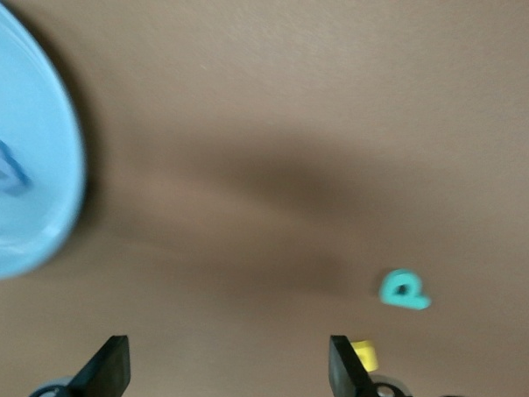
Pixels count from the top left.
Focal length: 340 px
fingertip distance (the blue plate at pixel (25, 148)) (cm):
19
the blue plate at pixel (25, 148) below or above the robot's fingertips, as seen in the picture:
above
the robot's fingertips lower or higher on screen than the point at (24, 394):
higher
